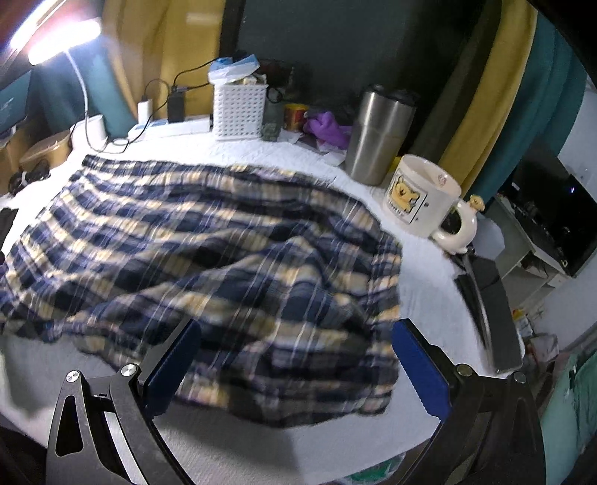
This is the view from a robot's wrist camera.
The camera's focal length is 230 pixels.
[request] Which one is closer up, the spot at (428, 264) or the spot at (341, 431)?
[reply] The spot at (341, 431)
[request] Need depth of the spot at (336, 286) from the camera. Roughly is fine.
[reply] Approx. 6 inches
[request] The spot at (440, 336) is how far from the spot at (135, 155)? Roughly is fine.
[reply] Approx. 21 inches
[request] Depth order question: does the spot at (384, 179) come after the spot at (399, 414) going away from the camera? (Y/N)
[reply] Y
[request] For this photo, is the spot at (440, 336) or the spot at (135, 155) closer to the camera?
[reply] The spot at (440, 336)
[request] How distant is the spot at (428, 264) from the spot at (384, 179)? Roughly is fine.
[reply] Approx. 7 inches
